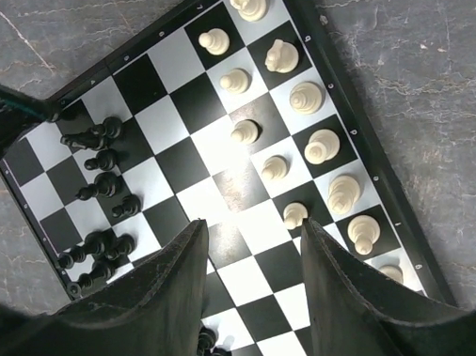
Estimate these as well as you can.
> Which side border of the image, right or left, has more space between it and the black pawn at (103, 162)?
Right.
> Gust hitting the black pawn on its centre-facing side: would it move left or right in the photo?
Left.
